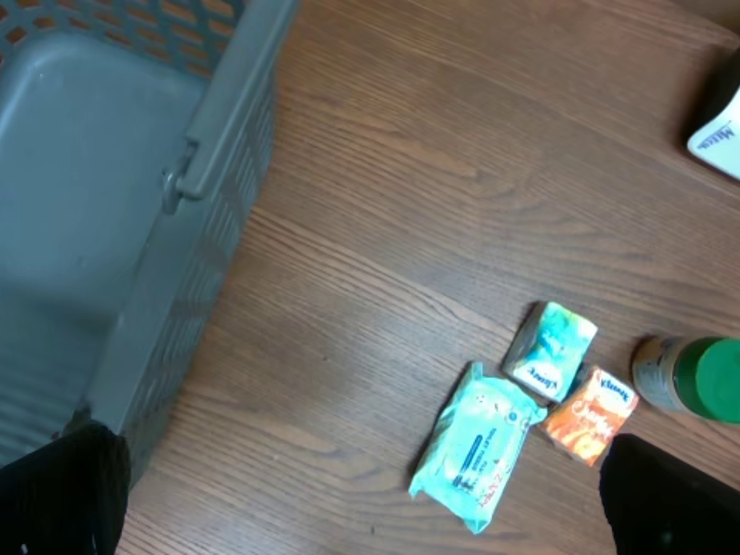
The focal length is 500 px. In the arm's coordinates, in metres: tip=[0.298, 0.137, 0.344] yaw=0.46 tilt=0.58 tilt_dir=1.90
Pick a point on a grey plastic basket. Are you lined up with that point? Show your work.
Grey plastic basket: pixel (22, 232)
Where the gripper would land: (324, 364)
Error right in the picture ≈ -0.254 m
Error up in the picture ≈ 0.107 m
Picture right, in the arm's axes = (cos(yaw), sin(yaw)) = (cos(0.46), sin(0.46)) = (0.896, 0.444)
Picture up, in the arm's axes = (-sin(yaw), cos(yaw)) = (-0.444, 0.896)
Move = error right × picture right + error up × picture up = -0.254 × (0.896, 0.444) + 0.107 × (-0.444, 0.896) = (-0.275, -0.017) m
New position = tip + move = (0.298, 0.137) + (-0.275, -0.017) = (0.023, 0.120) m
Distance to move = √((-0.275)² + (-0.017)²) = 0.276 m
Lined up (within 0.02 m)? 0.276 ≥ 0.02, so no
